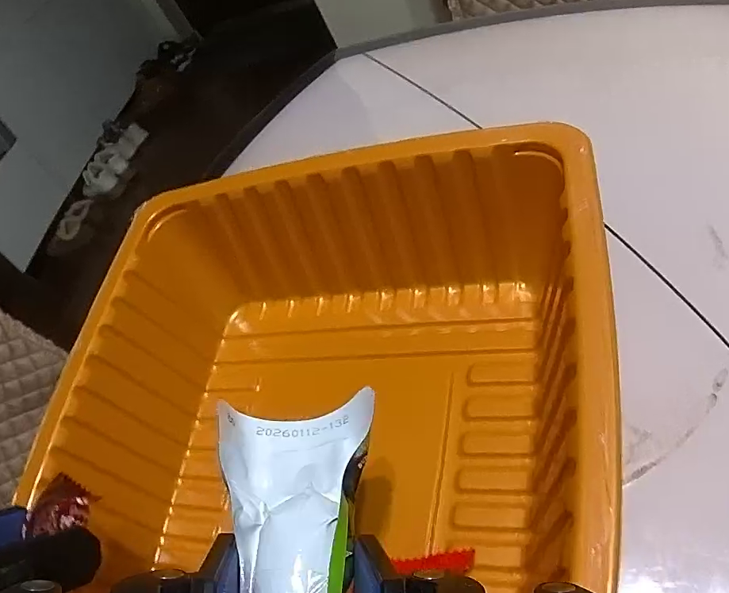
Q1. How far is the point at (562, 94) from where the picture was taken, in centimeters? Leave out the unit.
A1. 34.9

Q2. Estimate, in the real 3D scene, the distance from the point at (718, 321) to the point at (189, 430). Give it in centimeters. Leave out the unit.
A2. 24.6

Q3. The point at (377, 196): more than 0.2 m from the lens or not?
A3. yes

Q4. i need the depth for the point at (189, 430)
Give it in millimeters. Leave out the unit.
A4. 269

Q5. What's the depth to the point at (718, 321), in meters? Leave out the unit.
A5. 0.221

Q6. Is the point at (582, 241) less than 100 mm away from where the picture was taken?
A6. no

